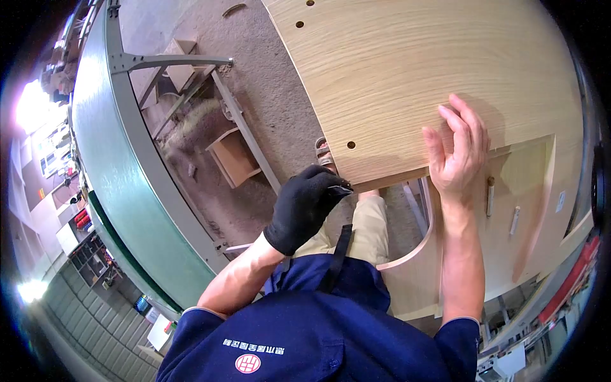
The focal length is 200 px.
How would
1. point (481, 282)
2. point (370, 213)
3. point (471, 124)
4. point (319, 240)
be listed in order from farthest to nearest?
point (370, 213)
point (319, 240)
point (481, 282)
point (471, 124)

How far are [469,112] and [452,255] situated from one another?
8.76 inches

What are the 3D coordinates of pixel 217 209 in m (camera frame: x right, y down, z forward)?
(-0.805, 0.168, 1.625)

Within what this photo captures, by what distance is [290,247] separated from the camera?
0.884ft

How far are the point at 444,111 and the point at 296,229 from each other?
25.3 centimetres

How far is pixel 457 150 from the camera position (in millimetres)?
186

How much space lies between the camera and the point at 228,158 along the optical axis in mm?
1116

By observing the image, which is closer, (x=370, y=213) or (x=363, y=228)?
(x=363, y=228)

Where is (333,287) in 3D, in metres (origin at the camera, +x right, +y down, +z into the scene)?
(0.058, 0.218, 0.404)

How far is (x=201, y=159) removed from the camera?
1.416 meters

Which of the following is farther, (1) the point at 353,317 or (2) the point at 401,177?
(2) the point at 401,177

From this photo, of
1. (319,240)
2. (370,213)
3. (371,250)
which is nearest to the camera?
(371,250)

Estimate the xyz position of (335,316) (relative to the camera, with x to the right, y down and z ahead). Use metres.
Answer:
(0.042, 0.191, 0.252)

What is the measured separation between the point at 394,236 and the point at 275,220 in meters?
1.242

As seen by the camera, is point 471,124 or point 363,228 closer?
point 471,124

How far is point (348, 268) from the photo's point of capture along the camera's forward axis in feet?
1.502

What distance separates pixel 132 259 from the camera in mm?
981

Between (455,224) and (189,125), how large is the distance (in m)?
1.663

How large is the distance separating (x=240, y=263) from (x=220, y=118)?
123.7 cm

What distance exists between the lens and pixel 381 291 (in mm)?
412

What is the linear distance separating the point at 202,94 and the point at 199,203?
1.008 metres

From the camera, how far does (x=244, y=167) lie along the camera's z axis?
1178 millimetres

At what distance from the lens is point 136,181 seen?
1.543 ft
